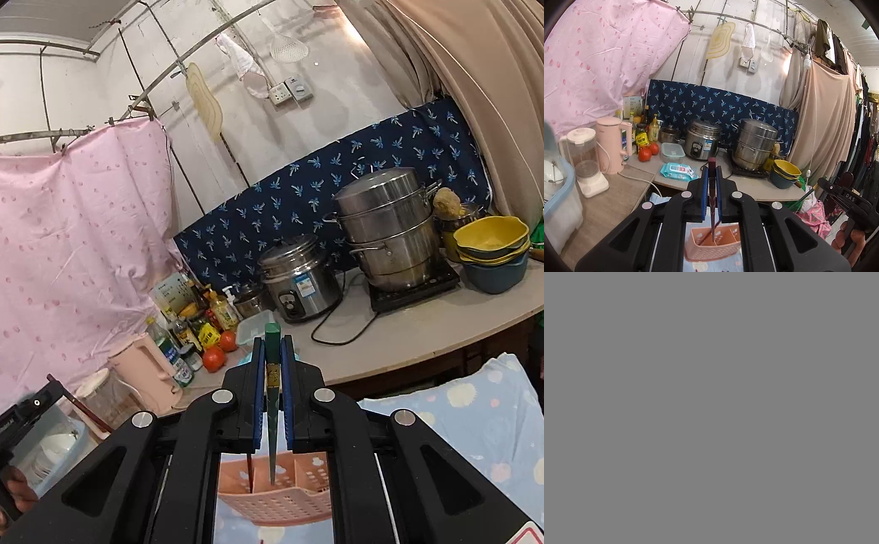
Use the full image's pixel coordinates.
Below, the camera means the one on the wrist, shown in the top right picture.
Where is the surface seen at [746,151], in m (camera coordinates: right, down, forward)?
(0.215, 0.099, 0.793)

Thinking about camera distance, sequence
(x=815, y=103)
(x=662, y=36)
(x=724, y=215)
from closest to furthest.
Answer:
(x=724, y=215)
(x=662, y=36)
(x=815, y=103)

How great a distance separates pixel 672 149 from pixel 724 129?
20.37 inches

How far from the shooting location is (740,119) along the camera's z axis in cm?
108.9

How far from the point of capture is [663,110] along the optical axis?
108.6 cm

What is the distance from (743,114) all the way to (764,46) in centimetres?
65.1

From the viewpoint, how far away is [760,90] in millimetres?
1136

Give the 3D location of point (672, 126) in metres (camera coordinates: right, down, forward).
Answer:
(-0.333, -0.072, 1.050)

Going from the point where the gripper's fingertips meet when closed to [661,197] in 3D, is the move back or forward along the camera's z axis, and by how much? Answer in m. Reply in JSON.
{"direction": "forward", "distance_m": 0.376}

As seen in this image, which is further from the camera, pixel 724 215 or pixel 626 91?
pixel 626 91

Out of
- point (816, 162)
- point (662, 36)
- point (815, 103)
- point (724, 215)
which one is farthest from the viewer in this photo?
point (816, 162)

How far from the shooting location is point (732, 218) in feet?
0.204

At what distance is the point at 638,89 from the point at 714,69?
2.256ft

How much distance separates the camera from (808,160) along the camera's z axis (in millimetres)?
1055

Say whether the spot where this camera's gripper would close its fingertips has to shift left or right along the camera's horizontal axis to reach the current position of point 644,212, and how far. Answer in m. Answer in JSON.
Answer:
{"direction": "left", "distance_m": 0.037}

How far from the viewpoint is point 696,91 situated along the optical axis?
1.020 metres

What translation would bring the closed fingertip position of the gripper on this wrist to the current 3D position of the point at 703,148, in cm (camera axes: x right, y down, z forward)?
(-5.6, 5.2, 71.6)

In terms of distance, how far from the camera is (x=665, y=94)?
40.47 inches

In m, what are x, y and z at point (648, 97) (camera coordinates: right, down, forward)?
(-0.577, -0.347, 1.036)

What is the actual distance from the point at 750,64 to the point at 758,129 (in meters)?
0.689

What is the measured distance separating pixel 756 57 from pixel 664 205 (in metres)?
1.347

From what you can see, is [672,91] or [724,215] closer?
[724,215]

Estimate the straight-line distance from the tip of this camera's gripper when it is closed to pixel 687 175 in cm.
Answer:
55.6

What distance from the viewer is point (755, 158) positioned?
78.4 cm

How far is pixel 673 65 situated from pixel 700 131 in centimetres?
72.3

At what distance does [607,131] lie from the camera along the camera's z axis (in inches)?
15.49

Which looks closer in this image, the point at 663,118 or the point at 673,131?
the point at 673,131
